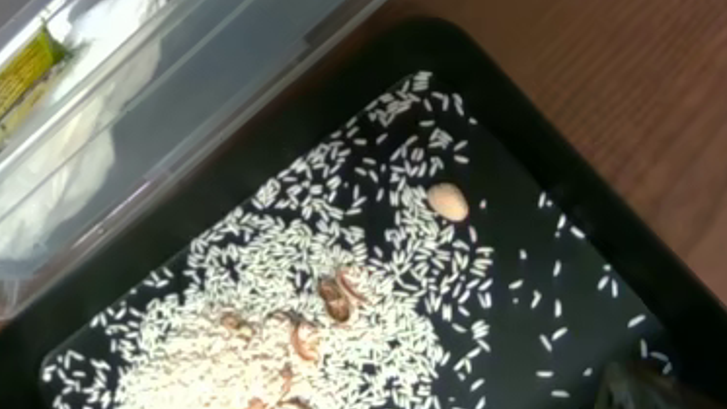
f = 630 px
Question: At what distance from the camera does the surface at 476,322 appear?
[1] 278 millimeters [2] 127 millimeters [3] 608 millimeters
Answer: 1

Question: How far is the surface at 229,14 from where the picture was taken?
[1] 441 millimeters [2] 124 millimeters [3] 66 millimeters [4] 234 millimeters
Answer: 4

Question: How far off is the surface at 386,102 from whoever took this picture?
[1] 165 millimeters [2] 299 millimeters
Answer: 2

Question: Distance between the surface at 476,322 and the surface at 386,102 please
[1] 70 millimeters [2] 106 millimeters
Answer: 2

